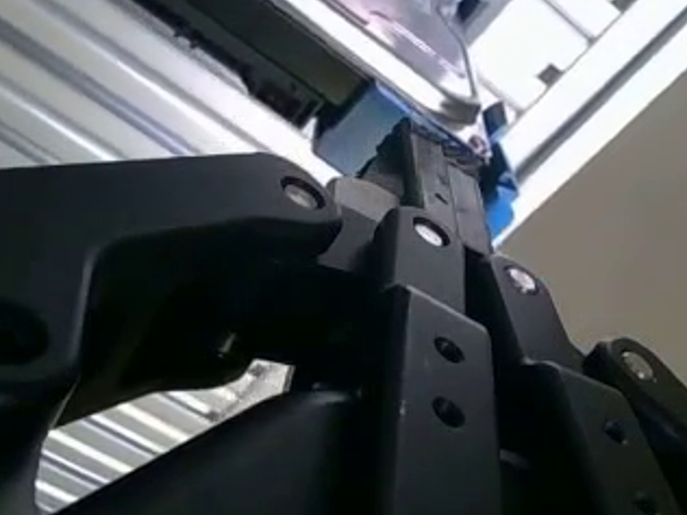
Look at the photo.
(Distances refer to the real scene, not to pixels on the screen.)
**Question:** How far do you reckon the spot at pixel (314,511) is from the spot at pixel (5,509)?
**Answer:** 2.4 cm

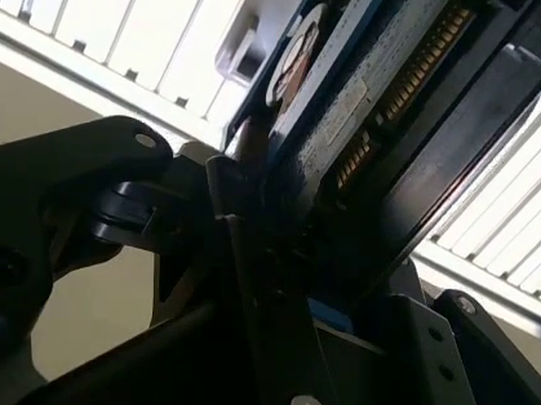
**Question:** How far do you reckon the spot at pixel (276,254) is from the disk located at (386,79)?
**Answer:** 4.2 cm

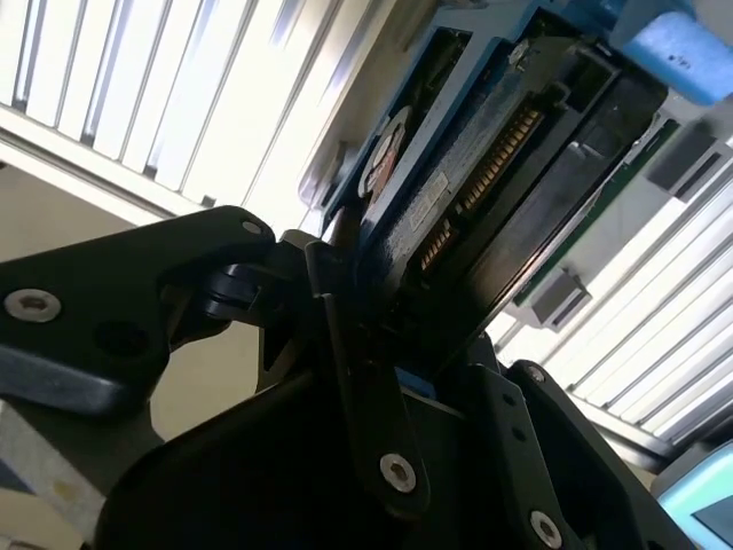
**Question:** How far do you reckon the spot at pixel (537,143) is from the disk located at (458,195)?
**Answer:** 1.9 cm

